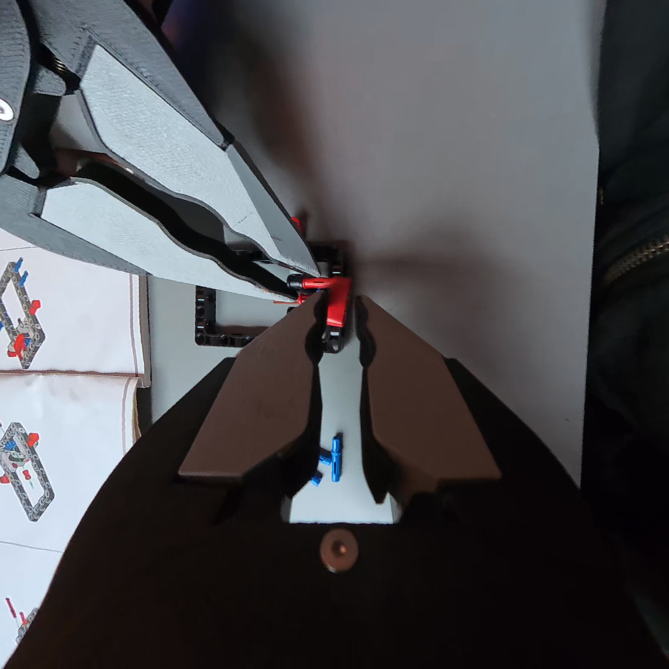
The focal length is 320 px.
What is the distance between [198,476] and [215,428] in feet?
0.039

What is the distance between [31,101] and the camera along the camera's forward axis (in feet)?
0.324

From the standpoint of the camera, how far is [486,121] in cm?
15.2

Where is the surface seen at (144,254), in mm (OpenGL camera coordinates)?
(-78, 33, -132)

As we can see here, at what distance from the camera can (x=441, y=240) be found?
161 millimetres

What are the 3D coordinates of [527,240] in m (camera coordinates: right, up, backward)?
(0.093, 0.046, -0.151)

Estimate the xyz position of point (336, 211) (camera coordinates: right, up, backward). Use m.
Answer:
(0.001, 0.067, -0.172)

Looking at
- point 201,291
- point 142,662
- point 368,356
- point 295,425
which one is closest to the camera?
point 142,662

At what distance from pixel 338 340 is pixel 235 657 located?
13.1 centimetres

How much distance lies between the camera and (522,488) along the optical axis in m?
0.062

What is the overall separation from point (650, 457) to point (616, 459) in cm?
1.2

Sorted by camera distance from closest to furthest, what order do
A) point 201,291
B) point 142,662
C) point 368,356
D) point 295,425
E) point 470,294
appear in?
point 142,662 < point 295,425 < point 368,356 < point 470,294 < point 201,291

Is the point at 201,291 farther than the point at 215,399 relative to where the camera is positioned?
Yes

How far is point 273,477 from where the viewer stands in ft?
0.222

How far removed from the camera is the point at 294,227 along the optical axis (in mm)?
136

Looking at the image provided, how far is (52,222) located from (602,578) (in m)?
0.183

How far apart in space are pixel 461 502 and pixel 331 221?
149 mm

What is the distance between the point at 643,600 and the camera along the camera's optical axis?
0.142 m

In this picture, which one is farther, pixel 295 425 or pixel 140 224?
pixel 140 224

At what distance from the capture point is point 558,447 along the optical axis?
6.04 inches

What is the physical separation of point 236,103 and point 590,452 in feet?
0.863

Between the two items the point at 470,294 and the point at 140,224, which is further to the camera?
the point at 470,294

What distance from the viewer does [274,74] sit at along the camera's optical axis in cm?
17.5
